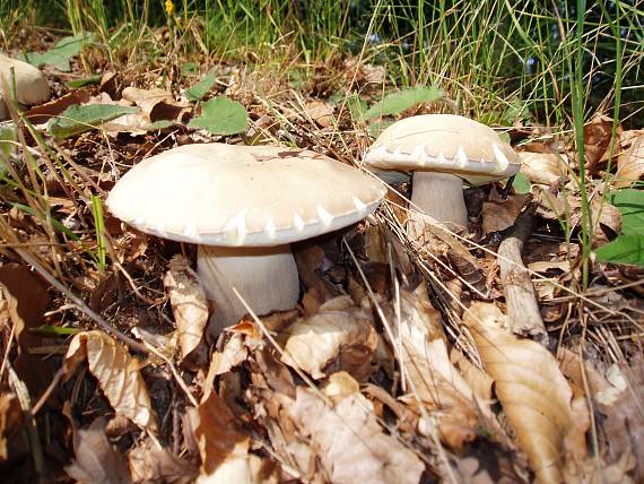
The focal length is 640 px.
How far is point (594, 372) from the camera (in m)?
0.269
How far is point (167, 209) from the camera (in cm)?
25.0
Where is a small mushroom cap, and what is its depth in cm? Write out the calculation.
Position in the image: (243, 195)
Opposite edges: (110, 195), (383, 195)
Apparent span = 383 - 110 = 273 px
True span ≈ 10.9 cm
Distance = focal length × true span / apparent span = 640 × 10.9 / 273 = 25.6 cm
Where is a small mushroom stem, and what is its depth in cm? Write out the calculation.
Position in the image: (249, 279)
Opposite edges: (203, 285), (296, 276)
Apparent span = √((296 - 203)² + (285 - 276)²) = 93 px
True span ≈ 4.4 cm
Distance = focal length × true span / apparent span = 640 × 4.4 / 93 = 30.3 cm
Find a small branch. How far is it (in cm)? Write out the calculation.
Position in the image: (520, 281)
Opposite edges: (519, 215), (527, 335)
Apparent span = √((527 - 519)² + (335 - 215)²) = 120 px
True span ≈ 5.6 cm
Distance = focal length × true span / apparent span = 640 × 5.6 / 120 = 29.9 cm
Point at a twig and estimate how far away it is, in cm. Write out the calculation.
Position in the image: (80, 303)
Opposite edges: (14, 248), (146, 353)
Apparent span = √((146 - 14)² + (353 - 248)²) = 169 px
True span ≈ 7.2 cm
Distance = focal length × true span / apparent span = 640 × 7.2 / 169 = 27.3 cm
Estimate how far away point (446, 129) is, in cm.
32.4
